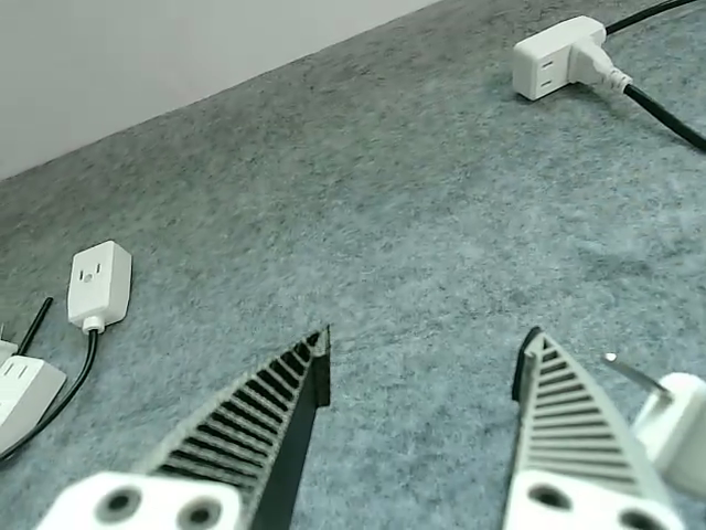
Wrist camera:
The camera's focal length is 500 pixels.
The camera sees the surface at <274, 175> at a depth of 0.321 meters.
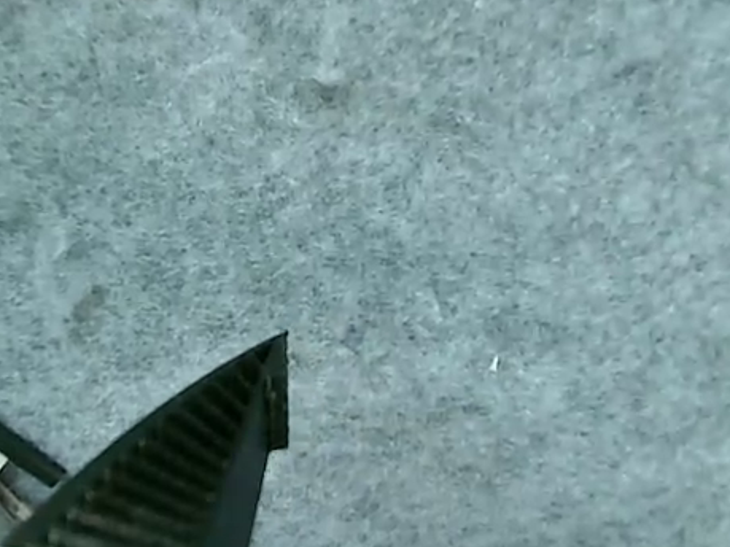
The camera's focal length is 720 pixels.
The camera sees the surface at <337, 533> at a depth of 0.176 meters.
